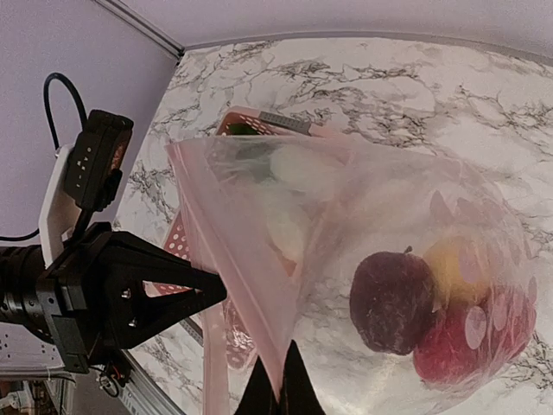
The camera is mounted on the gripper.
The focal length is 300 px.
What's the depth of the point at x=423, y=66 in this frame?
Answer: About 34.9cm.
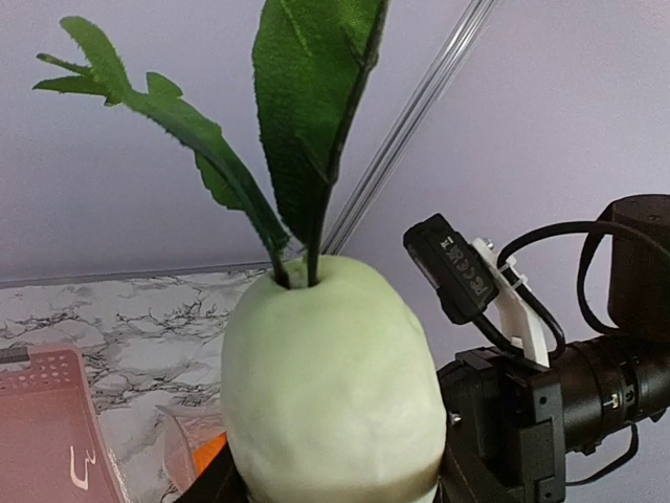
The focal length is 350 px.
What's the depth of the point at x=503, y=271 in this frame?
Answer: About 15.1cm.
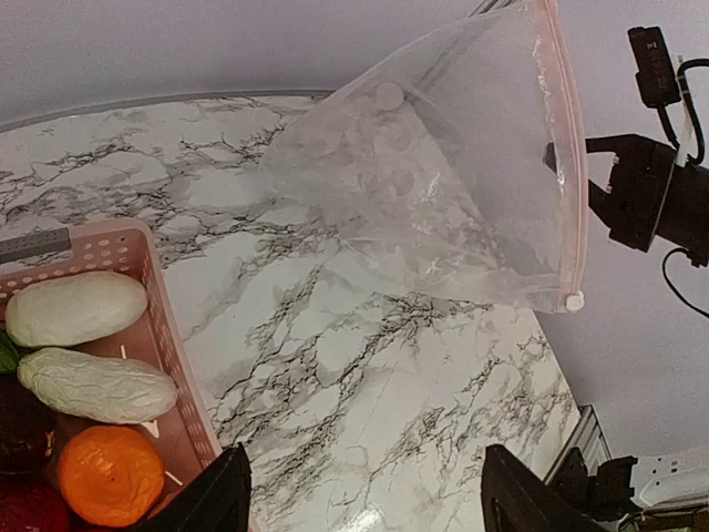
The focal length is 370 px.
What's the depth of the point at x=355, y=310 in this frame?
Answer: About 42.2cm.
